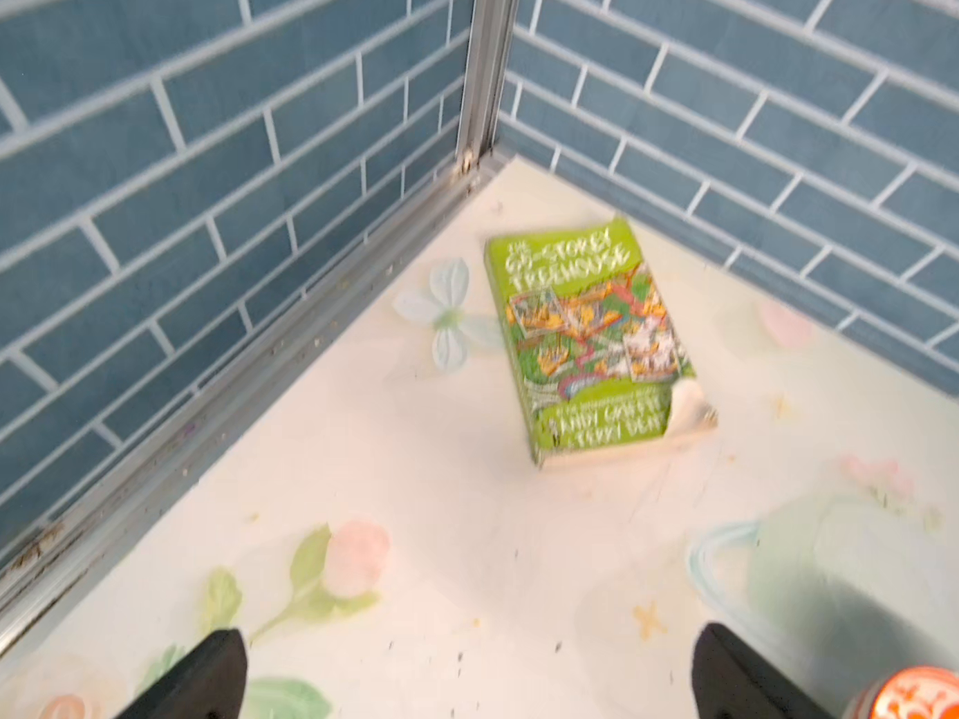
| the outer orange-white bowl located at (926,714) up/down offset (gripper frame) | 19 centimeters down |
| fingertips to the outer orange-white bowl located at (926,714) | 33 centimeters |
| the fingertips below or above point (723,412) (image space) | below |
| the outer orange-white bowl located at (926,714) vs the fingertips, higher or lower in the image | lower |
